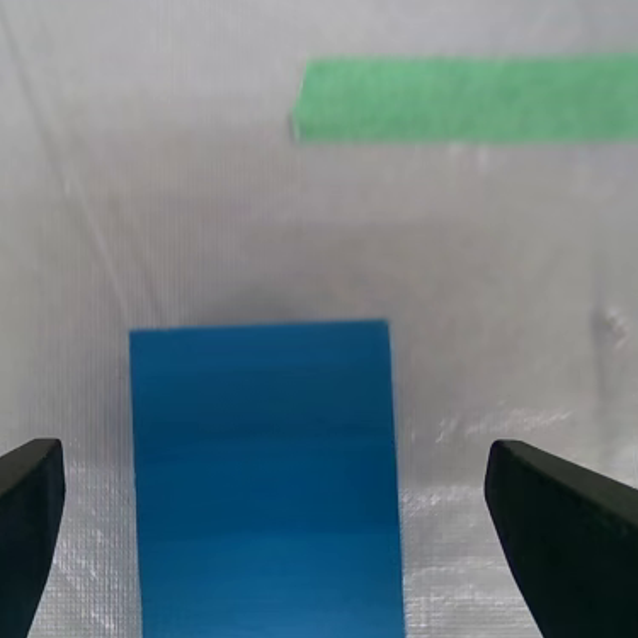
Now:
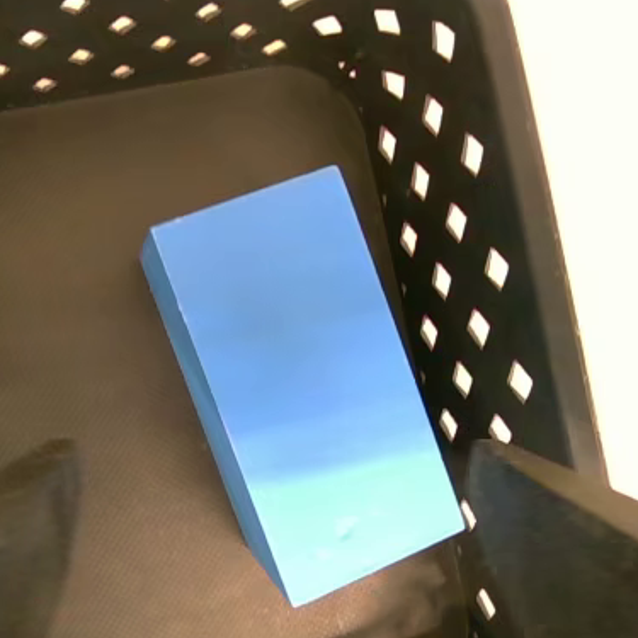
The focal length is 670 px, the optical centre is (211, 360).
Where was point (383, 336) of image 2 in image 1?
moved
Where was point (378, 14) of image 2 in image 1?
out of view
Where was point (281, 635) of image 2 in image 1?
out of view
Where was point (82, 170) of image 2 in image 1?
out of view
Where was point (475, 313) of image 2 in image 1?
out of view
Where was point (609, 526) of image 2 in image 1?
on the gripper
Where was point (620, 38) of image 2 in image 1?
out of view
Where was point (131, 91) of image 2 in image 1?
out of view
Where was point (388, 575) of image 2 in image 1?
out of view
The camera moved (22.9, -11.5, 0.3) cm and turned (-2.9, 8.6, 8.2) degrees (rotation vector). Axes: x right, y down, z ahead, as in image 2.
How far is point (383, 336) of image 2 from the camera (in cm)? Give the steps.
In image 1: it moved, so can't triangulate
Estimated depth ≈ 13.3 cm
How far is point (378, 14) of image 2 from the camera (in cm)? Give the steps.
In image 1: out of view, so can't triangulate
Estimated depth ≈ 14.3 cm
